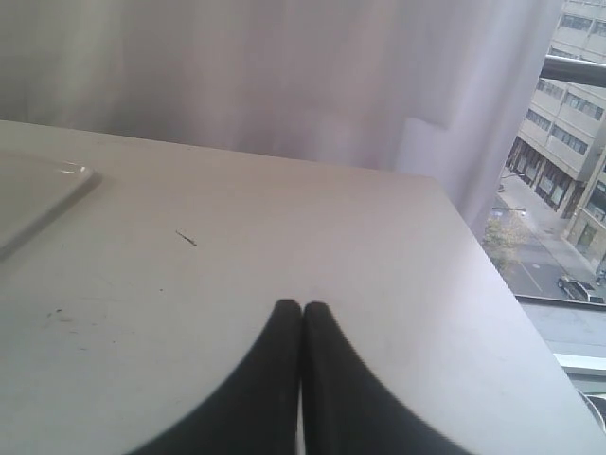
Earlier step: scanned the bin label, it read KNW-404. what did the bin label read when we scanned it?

KNW-404

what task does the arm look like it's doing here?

not clear, nothing is being gripped

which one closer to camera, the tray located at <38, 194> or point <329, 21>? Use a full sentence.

Looking at the tray located at <38, 194> and point <329, 21>, the camera sits closer to the tray located at <38, 194>.

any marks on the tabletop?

a short dark streak and some faint smudges

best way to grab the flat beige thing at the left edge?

pinch it by its rim

